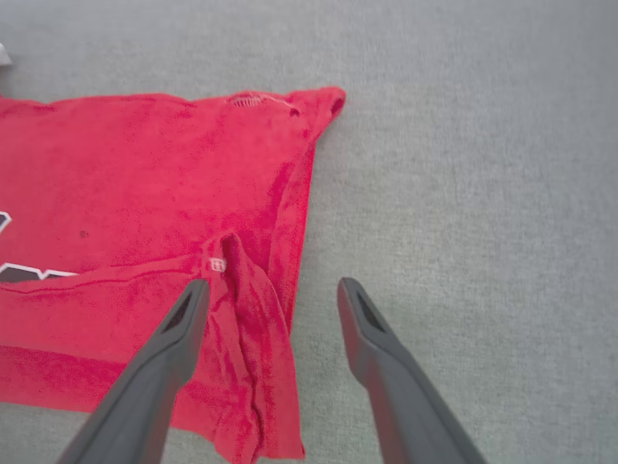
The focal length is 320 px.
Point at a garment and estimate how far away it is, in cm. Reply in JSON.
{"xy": [46, 212], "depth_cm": 22.2}
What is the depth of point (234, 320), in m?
0.166
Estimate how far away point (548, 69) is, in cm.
22.7
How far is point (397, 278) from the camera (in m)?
0.187
